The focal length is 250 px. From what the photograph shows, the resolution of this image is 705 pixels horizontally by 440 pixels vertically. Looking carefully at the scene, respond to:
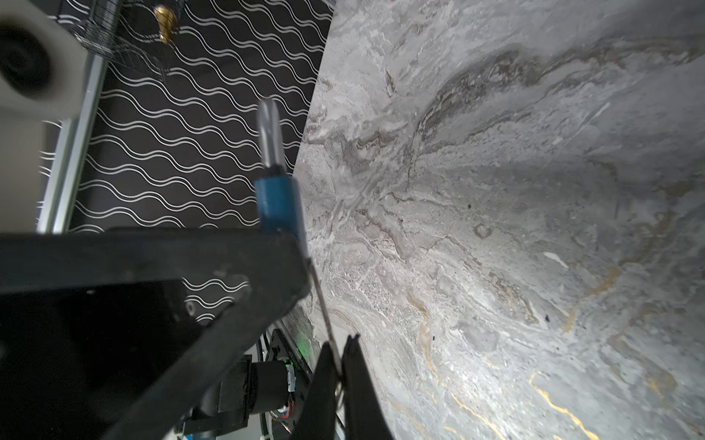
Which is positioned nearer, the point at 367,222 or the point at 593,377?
the point at 593,377

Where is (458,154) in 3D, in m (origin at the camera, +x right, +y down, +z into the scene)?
(0.114, -0.054, 0.238)

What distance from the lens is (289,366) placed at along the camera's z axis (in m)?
0.389

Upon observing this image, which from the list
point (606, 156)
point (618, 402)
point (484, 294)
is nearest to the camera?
point (618, 402)

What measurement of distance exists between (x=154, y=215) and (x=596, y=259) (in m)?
0.660

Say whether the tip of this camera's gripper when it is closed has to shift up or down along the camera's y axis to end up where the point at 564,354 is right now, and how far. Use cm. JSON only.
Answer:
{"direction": "down", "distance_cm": 3.0}

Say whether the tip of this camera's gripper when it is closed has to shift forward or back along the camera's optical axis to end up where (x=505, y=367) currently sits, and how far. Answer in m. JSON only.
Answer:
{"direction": "forward", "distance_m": 0.080}

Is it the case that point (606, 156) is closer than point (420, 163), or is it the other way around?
point (606, 156)

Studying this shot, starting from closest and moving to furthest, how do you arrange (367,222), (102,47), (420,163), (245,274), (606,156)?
(245,274) → (606,156) → (420,163) → (367,222) → (102,47)

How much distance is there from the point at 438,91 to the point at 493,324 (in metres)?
0.224

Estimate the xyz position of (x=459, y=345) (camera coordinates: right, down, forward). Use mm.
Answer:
(98, 102, 202)

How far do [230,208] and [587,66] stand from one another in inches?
24.34

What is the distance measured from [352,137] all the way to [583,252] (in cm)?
31.7

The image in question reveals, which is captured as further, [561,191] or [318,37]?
[318,37]

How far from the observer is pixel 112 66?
17.88 inches

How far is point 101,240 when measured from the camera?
53mm

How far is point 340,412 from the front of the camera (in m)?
0.276

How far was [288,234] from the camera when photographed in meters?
0.067

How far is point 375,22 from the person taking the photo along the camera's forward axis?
41.5 centimetres

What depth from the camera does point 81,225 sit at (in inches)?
18.09

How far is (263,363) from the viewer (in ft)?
1.254

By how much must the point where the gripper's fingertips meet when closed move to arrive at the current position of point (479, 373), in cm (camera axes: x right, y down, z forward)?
(10.7, 6.3, 9.2)

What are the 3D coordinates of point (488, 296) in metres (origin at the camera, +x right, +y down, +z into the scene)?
(0.116, 0.060, 0.192)

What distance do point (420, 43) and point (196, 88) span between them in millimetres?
466

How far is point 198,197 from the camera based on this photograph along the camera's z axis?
558mm

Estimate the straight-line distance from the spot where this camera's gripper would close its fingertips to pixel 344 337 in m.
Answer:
0.247

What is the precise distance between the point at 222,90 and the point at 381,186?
455mm
